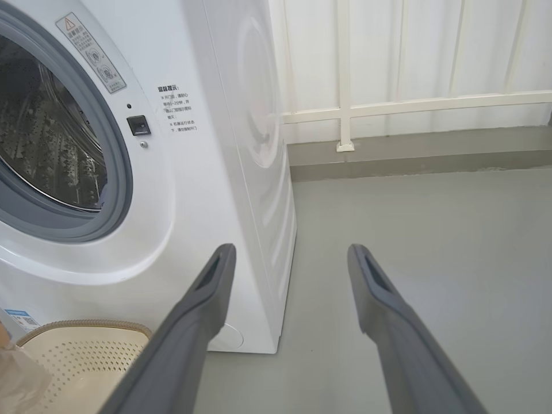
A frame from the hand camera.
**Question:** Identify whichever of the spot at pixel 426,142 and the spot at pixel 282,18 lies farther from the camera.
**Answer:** My answer is the spot at pixel 426,142.

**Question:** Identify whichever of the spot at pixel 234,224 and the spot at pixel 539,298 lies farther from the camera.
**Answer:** My answer is the spot at pixel 539,298.

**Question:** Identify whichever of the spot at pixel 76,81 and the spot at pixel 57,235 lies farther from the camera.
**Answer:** My answer is the spot at pixel 57,235.

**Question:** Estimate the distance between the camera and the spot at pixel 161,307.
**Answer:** About 465 mm.

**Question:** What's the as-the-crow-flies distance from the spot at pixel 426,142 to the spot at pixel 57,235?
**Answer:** About 1079 mm apart.

